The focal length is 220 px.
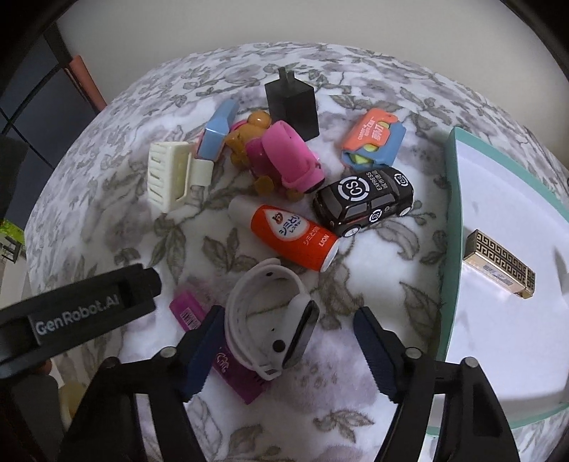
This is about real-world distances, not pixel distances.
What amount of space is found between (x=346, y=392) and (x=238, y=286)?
87mm

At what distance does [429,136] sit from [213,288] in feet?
0.761

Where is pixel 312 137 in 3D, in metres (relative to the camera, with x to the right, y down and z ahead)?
(0.021, -0.099, 0.172)

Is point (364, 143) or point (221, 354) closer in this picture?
point (221, 354)

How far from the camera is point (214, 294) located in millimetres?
132

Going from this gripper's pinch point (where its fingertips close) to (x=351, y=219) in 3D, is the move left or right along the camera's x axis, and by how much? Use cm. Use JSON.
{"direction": "right", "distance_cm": 3.5}

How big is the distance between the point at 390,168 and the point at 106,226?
10.52 inches

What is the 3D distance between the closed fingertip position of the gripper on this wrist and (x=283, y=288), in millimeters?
14

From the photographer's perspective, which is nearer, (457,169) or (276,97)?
(457,169)

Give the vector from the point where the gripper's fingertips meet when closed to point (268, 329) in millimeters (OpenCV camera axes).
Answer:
(-13, 10, -8)

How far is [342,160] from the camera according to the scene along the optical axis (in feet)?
0.526

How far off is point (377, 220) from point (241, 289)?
9.5cm

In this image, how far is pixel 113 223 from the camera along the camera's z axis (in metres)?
0.170

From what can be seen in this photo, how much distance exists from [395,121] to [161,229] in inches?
8.60

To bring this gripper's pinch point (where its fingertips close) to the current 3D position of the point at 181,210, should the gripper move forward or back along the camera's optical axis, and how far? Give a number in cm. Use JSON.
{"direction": "forward", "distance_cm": 3.1}

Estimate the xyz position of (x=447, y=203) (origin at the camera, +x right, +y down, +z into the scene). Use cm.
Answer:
(12.6, -3.8, 13.7)

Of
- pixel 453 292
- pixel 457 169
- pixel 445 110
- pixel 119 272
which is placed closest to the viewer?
pixel 119 272

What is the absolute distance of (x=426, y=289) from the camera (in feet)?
0.386

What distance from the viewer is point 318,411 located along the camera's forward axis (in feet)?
0.328

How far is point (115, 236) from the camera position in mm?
163

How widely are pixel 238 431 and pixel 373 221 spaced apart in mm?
160

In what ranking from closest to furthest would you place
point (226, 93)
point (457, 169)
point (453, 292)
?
point (453, 292) → point (457, 169) → point (226, 93)

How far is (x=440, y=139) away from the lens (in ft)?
0.509

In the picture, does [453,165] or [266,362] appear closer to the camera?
[266,362]

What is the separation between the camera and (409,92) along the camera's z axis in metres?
0.196

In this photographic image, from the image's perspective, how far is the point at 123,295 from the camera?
65mm

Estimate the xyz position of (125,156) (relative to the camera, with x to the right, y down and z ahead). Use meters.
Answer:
(-0.220, -0.126, 0.212)
